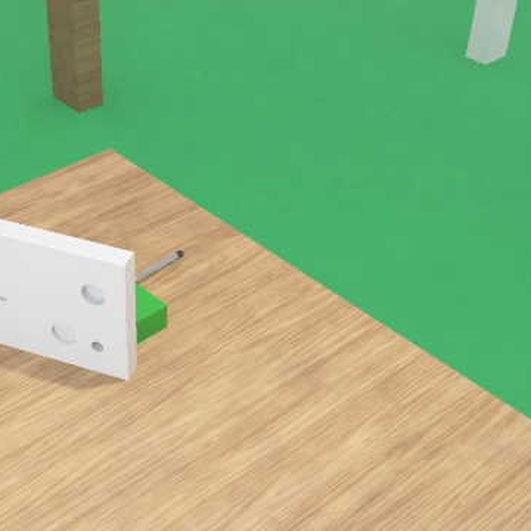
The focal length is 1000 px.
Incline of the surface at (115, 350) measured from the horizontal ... 90°
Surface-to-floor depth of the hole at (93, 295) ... 1.1 centimeters
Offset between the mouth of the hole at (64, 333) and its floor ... 0.6 centimeters
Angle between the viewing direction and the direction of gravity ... 53°
